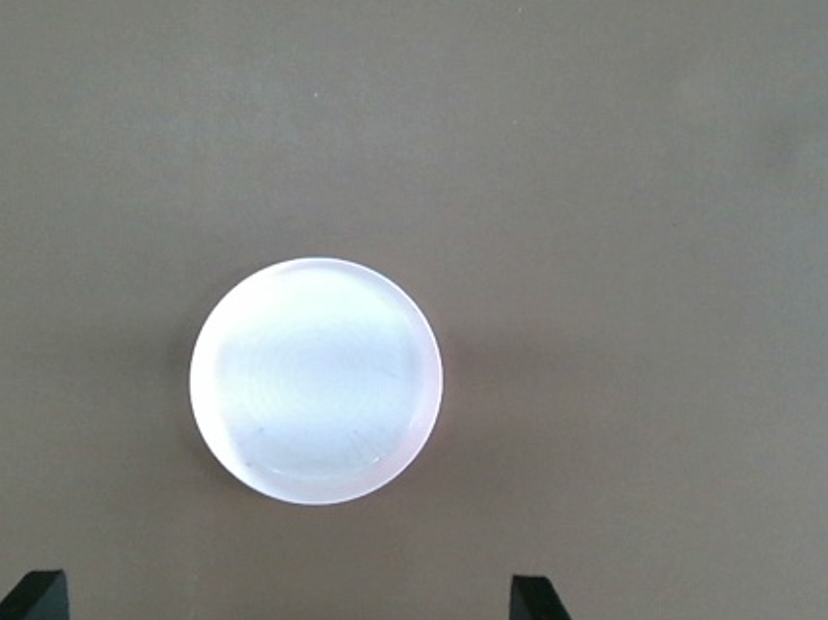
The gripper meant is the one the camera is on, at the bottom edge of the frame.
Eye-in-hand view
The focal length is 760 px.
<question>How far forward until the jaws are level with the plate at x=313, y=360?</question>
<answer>39.6 cm</answer>
